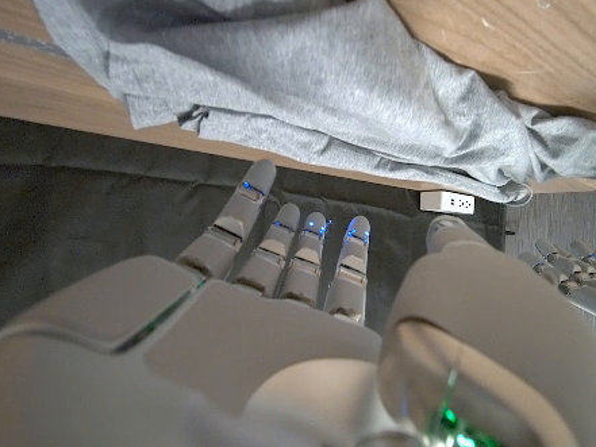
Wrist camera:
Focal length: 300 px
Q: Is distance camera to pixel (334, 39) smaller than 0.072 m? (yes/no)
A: No.
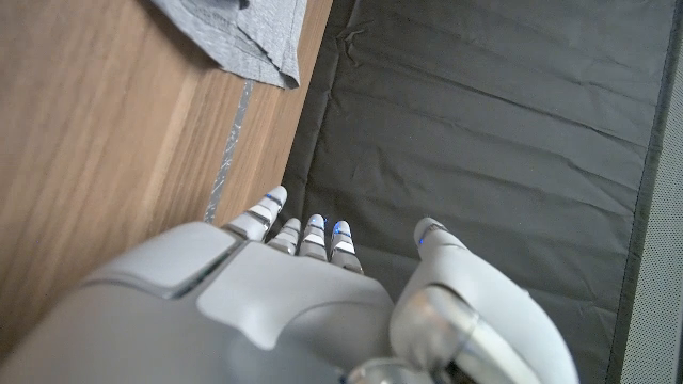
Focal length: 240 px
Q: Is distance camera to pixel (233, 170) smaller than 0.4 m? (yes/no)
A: Yes.
